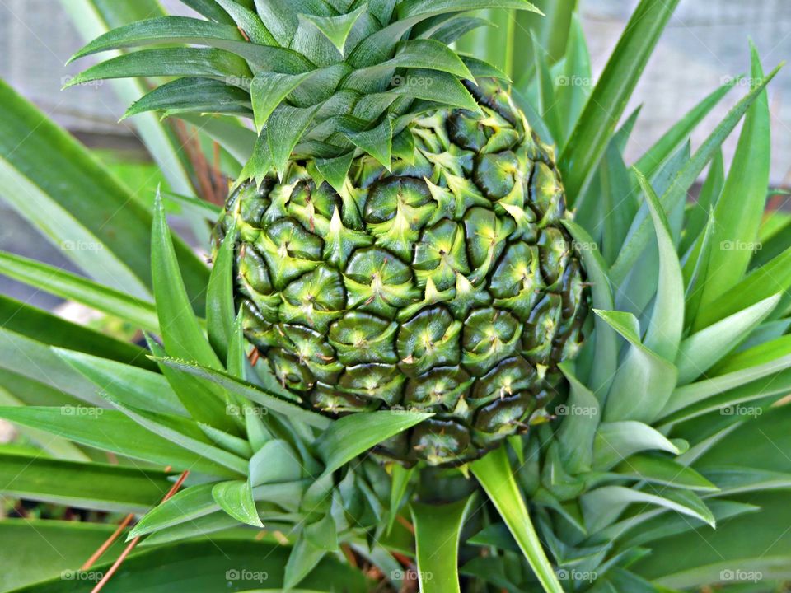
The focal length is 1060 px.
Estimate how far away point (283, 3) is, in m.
0.32
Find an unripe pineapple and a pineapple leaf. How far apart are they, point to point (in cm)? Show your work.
Unripe pineapple: pixel (418, 281), depth ≈ 33.2 cm
Pineapple leaf: pixel (740, 199), depth ≈ 37.6 cm
Gap in the image plane ≈ 11.9 cm
Depth gap = 37.6 − 33.2 = 4.4 cm
Straight-line distance = √(gap in the image plane² + depth gap²) = √(11.9² + 4.4²) = 12.7 cm
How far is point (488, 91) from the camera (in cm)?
35.2
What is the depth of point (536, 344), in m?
0.35
